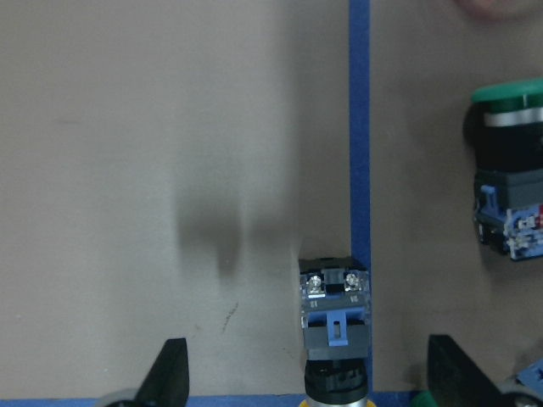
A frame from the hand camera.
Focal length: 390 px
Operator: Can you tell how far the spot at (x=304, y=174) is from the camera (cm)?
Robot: 19.8cm
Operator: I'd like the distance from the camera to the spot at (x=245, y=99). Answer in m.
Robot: 0.193m
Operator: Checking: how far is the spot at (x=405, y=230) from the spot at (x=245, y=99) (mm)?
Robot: 104mm
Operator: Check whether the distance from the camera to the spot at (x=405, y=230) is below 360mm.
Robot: yes
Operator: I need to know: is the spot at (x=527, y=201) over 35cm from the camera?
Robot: no
